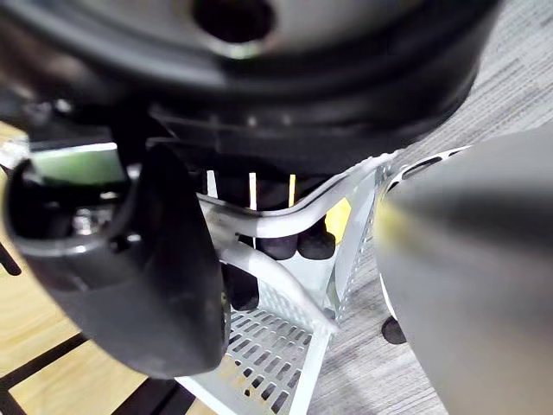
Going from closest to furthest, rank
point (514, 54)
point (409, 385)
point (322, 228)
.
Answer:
1. point (322, 228)
2. point (514, 54)
3. point (409, 385)

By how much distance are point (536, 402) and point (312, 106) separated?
0.289 ft

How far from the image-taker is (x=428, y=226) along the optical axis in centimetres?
8.7

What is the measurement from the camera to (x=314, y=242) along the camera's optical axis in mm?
118

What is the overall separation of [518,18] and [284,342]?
73.8 centimetres

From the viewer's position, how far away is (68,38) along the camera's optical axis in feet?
0.124

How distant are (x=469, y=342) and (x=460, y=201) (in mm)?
41

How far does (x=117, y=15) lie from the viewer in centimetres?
3.7

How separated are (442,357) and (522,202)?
0.052 metres

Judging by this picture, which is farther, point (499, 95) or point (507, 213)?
point (499, 95)

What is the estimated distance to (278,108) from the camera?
4.8 centimetres

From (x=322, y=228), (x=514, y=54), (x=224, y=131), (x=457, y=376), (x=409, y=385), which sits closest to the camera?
(x=224, y=131)

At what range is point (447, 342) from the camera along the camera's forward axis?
3.20 inches

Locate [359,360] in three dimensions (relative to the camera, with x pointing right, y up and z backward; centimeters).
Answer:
(22.1, -42.6, -74.2)

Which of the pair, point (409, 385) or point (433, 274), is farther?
point (409, 385)

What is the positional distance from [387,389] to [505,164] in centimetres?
86.6

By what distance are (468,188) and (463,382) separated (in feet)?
0.194

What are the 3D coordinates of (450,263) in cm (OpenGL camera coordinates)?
(5.0, -1.5, -7.7)

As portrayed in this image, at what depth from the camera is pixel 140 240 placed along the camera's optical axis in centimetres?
4.6

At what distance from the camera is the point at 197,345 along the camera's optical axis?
0.222ft

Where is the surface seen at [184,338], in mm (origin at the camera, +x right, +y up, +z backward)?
(-23, -31, -63)

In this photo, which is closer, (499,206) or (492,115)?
(499,206)

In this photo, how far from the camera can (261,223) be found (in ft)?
0.274
